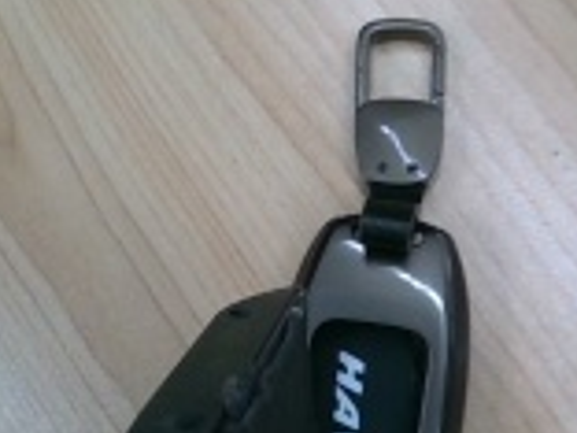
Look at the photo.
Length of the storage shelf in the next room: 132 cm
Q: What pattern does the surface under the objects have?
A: Diagonal wood grain
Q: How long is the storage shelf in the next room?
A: The storage shelf in the next room is 132 cm long.
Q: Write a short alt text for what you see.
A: A key fob in a shiny dark case with a clip lies on a light surface.
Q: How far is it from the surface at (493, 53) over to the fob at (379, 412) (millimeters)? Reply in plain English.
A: I'd say 93 mm.
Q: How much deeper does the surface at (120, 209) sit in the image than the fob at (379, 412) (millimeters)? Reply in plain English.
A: It's 42 mm deeper.
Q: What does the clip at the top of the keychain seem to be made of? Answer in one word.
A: Metal
